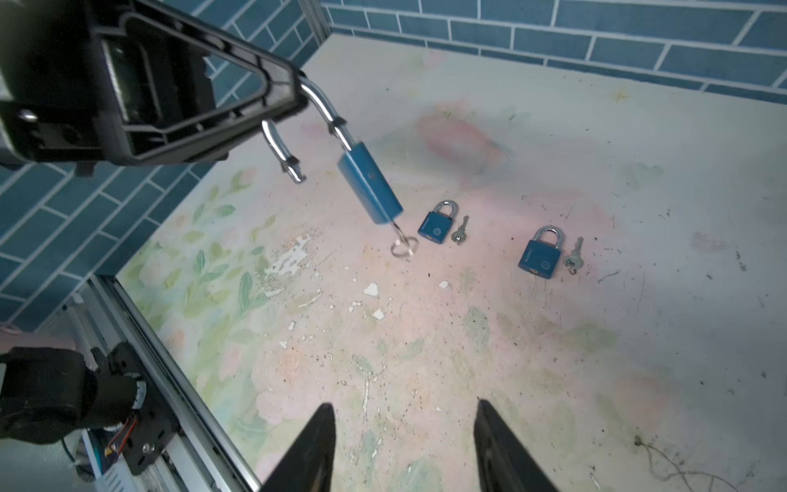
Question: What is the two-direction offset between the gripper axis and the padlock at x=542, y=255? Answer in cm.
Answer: right by 17.6, down by 6.1

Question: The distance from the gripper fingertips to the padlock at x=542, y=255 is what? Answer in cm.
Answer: 30.2

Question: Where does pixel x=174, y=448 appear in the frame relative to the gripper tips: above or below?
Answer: below

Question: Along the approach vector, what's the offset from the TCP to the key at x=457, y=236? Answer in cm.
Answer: 29.6

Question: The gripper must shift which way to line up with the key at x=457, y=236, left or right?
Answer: right

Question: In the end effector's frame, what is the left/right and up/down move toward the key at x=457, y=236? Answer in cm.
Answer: right by 8.5, down by 6.3

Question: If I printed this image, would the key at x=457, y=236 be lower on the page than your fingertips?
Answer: no

